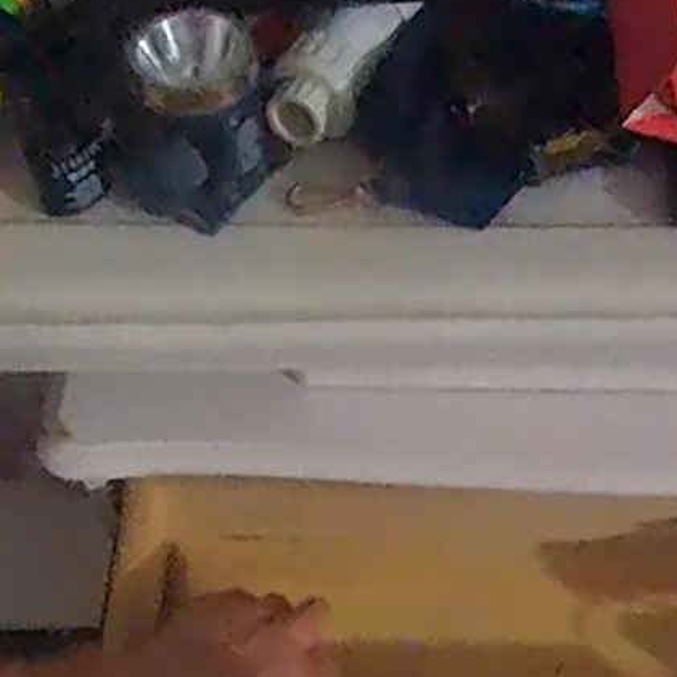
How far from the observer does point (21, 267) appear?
0.38 meters

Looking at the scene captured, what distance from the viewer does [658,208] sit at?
0.40 metres

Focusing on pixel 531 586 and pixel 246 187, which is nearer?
pixel 246 187

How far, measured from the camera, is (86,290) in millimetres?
382

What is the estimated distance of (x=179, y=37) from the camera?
1.219 feet

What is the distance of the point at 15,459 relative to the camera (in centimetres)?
65.4

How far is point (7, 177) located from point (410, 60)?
0.18 meters

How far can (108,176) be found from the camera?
39.2 centimetres

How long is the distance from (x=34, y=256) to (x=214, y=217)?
0.07m

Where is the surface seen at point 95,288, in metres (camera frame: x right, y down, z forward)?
(-0.096, -0.020, 0.381)

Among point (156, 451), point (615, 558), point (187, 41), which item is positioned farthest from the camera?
point (615, 558)

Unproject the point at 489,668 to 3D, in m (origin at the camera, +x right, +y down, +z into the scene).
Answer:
(0.099, 0.216, 0.625)

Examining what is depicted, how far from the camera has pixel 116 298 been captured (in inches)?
14.98

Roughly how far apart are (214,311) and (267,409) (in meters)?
0.12

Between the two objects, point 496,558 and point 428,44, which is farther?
point 496,558

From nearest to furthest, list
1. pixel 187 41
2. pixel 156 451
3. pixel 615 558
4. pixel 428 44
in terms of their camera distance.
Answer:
pixel 187 41
pixel 428 44
pixel 156 451
pixel 615 558

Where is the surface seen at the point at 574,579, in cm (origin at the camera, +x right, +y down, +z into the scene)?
(15.3, 15.7, 62.3)

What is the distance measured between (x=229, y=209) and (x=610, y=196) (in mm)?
156

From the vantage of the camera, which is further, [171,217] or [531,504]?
[531,504]

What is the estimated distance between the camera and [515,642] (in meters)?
0.62

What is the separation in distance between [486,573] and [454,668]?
6.6cm

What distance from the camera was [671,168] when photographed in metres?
0.40
